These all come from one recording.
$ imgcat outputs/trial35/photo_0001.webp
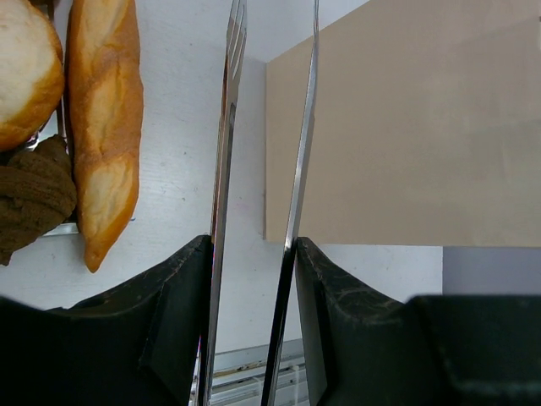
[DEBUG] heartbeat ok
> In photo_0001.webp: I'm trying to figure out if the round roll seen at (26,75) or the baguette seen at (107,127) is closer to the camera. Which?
The round roll is closest.
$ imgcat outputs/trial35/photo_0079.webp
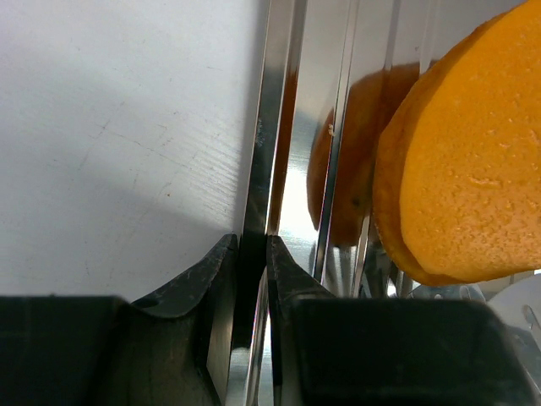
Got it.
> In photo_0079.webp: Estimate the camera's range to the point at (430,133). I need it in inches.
Roughly 5 inches.
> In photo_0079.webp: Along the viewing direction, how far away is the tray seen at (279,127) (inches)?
I'd estimate 6 inches.
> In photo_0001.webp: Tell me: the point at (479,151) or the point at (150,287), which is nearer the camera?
The point at (150,287).
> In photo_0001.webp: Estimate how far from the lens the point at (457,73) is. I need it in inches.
That's 11 inches.
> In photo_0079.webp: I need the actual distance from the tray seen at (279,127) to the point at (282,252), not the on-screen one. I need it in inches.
My estimate is 2 inches.
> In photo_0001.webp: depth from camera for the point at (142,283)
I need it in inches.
4 inches, roughly.
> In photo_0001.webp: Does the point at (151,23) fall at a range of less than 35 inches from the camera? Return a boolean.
true
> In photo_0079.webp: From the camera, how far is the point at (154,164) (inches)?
Around 5 inches.
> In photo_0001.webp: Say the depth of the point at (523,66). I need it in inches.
9 inches.
